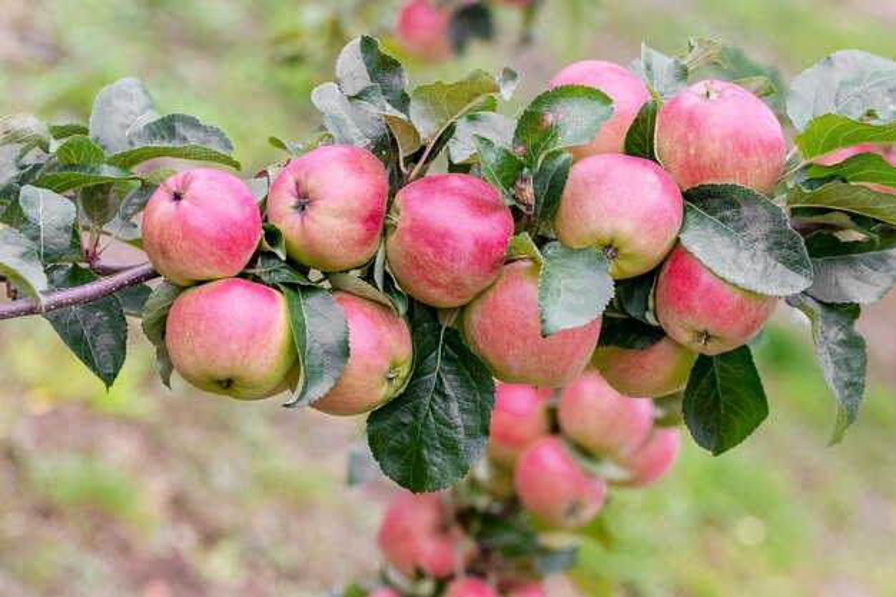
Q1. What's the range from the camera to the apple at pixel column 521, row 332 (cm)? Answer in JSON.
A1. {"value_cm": 84.8}

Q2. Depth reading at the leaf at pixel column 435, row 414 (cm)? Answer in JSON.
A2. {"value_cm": 86.3}

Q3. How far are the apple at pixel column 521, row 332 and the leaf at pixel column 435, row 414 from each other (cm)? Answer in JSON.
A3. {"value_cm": 6.3}

